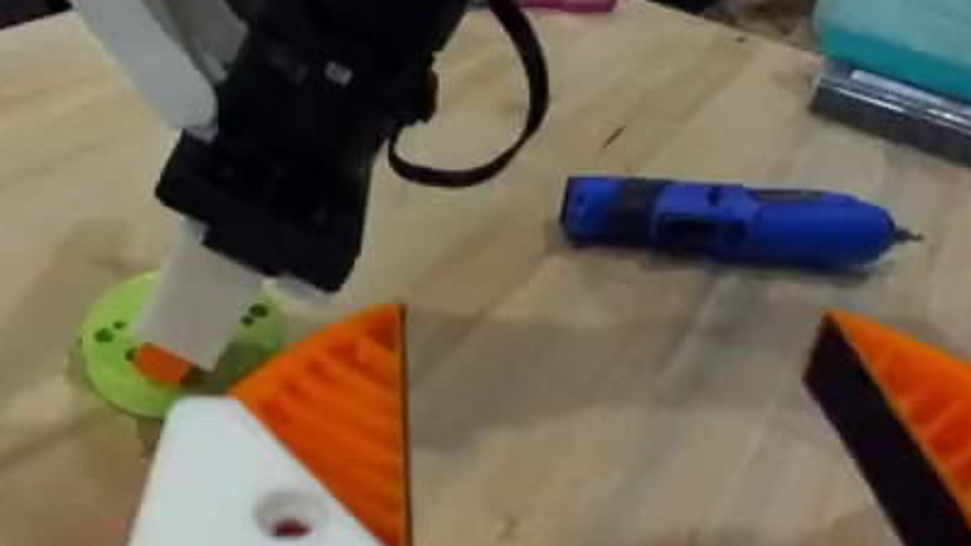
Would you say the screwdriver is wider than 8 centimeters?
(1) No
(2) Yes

1

